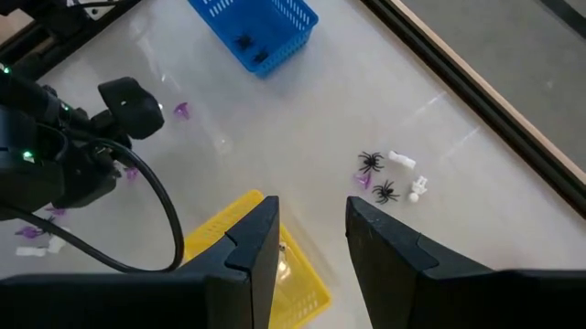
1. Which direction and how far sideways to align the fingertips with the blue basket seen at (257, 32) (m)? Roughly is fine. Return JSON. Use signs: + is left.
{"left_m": 0.06}
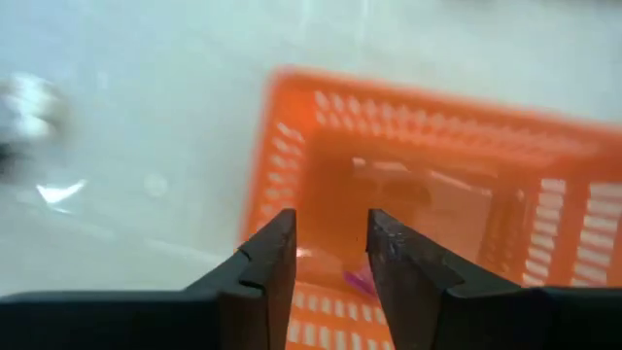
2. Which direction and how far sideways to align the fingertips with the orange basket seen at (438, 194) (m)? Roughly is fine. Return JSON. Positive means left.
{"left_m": -0.06}
